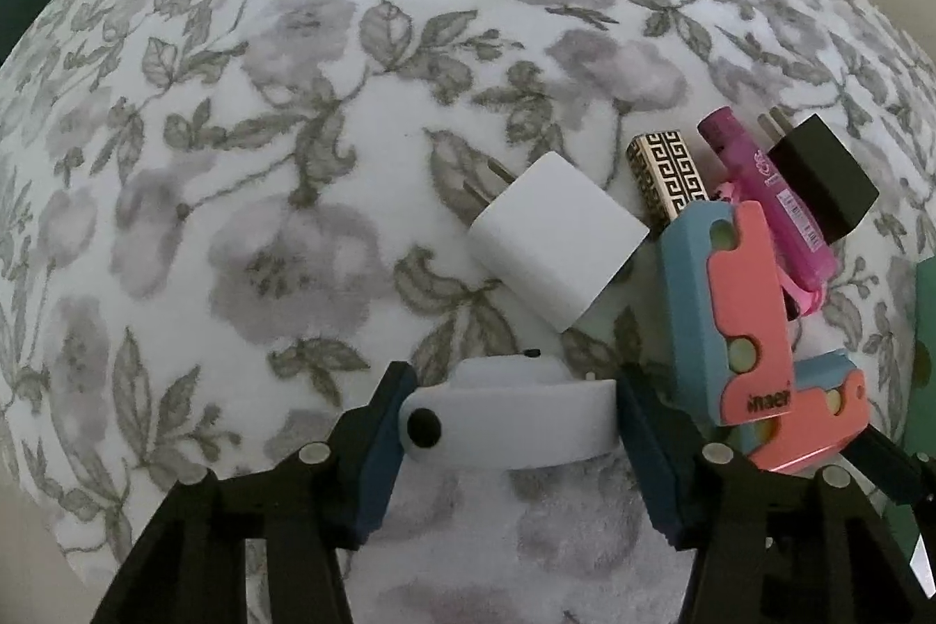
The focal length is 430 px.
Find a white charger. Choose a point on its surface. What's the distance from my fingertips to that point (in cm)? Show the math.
Where the fingertips would meet: pixel (510, 373), depth: about 13.1 cm
White charger: pixel (553, 234), depth: about 12.6 cm
Ahead = object depth - fingertip depth = 12.6 - 13.1 = -0.5 cm
Right of the fingertips: about 1.3 cm
Down from the fingertips: about -4.3 cm
Straight-line distance = sqrt(ahead^2 + right^2 + down^2) = sqrt((-0.5)^2 + 1.3^2 + (-4.3)^2) = 4.5 cm
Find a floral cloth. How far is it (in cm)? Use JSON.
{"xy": [220, 162], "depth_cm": 15.0}
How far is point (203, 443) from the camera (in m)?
0.118
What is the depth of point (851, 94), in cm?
20.2
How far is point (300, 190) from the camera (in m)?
0.150
